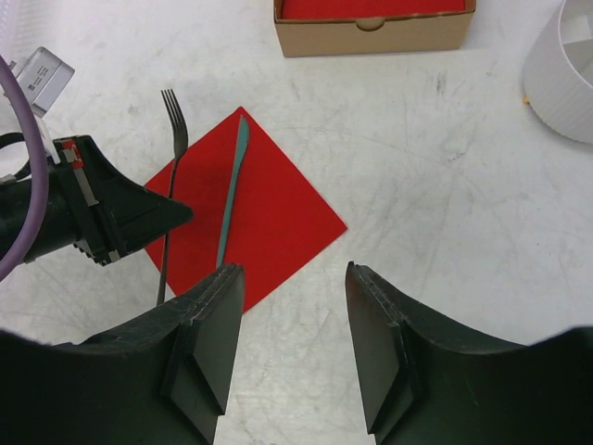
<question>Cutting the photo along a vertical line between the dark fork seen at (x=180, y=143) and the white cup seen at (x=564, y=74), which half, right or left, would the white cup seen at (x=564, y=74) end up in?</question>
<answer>Right.</answer>
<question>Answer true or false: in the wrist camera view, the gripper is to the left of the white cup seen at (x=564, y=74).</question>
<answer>True.</answer>
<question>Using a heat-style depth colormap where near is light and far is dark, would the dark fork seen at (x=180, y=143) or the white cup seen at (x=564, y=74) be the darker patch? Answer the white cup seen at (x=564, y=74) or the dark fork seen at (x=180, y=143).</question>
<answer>The dark fork.</answer>
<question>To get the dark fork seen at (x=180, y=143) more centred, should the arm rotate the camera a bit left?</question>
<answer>Yes.</answer>
